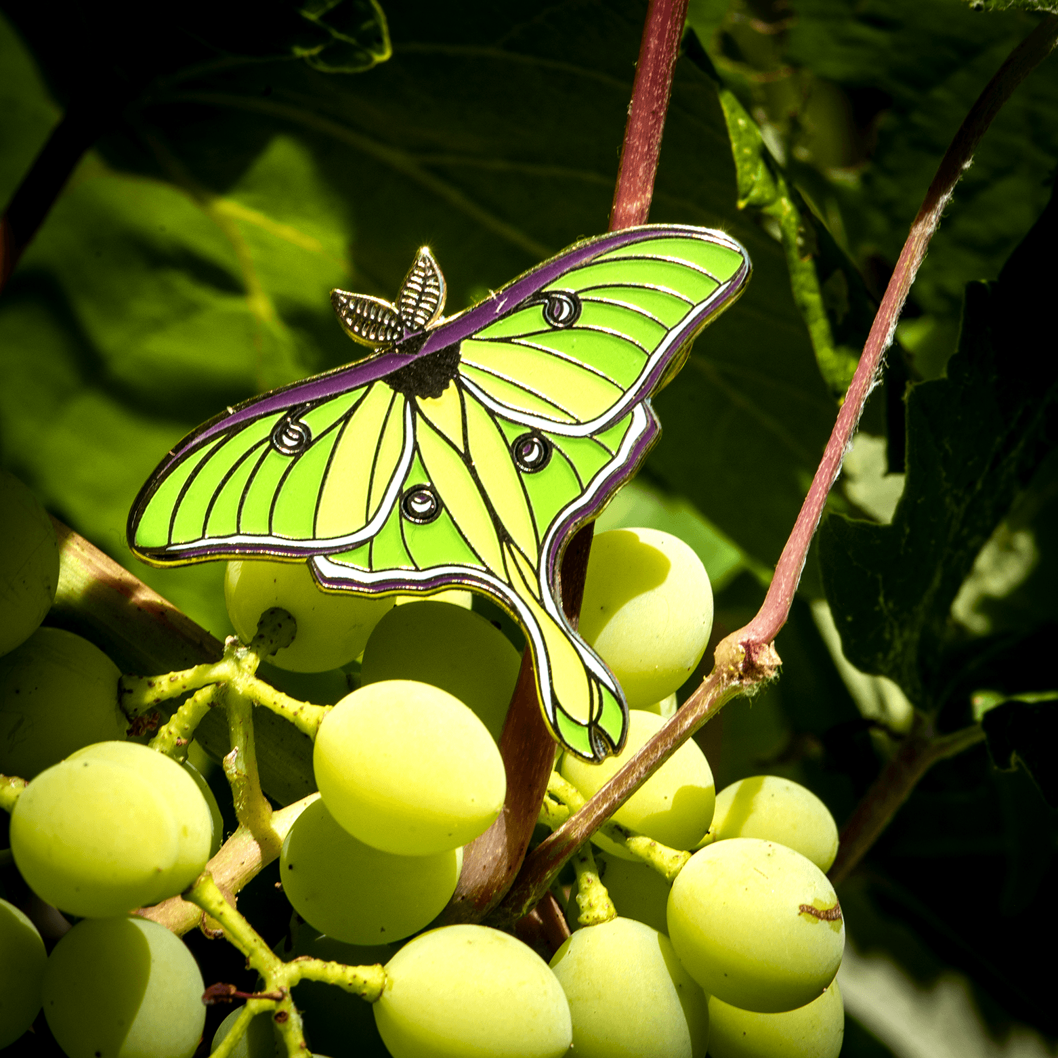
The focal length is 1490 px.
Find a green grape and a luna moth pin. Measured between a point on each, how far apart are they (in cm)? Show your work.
Green grape: pixel (110, 830), depth ≈ 12.0 cm
Luna moth pin: pixel (462, 446), depth ≈ 13.8 cm
Difference across the image ≈ 4.2 cm
Depth difference = 13.8 - 12.0 = 1.8 cm
Straight-line distance = √(difference across the image² + depth difference²) = √(4.2² + 1.8²) = 4.6 cm
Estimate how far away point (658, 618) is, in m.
0.150
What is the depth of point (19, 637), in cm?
14.1
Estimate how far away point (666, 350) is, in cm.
13.8
